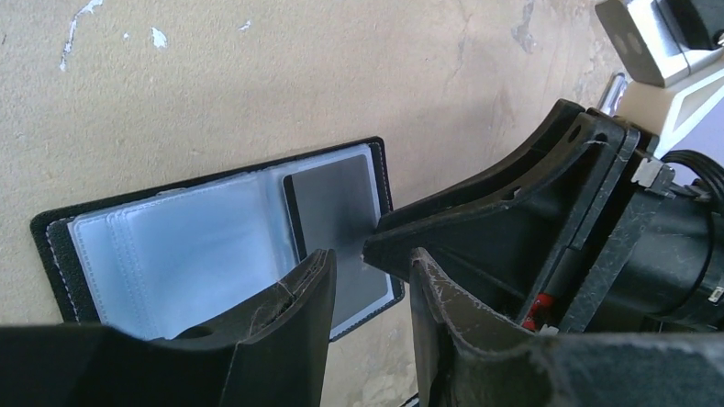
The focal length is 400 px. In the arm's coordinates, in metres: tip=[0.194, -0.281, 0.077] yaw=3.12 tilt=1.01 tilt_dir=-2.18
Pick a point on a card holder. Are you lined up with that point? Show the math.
Card holder: pixel (171, 250)
Spot straight below the gripper: (296, 236)
Error right in the image ≈ -0.055 m
Error up in the image ≈ 0.001 m
Image right, in the arm's axes = (cos(yaw), sin(yaw)) = (cos(3.12), sin(3.12)) = (-1.000, 0.022)
Image up, in the arm's axes = (-sin(yaw), cos(yaw)) = (-0.022, -1.000)
Move = error right × image right + error up × image up = -0.055 × (-1.000, 0.022) + 0.001 × (-0.022, -1.000) = (0.055, -0.002) m
New position = tip + move = (0.194, -0.281) + (0.055, -0.002) = (0.249, -0.283) m
Distance to move = √(0.055² + (-0.002)²) = 0.055 m
Lined up (within 0.02 m)? 0.055 ≥ 0.02, so no
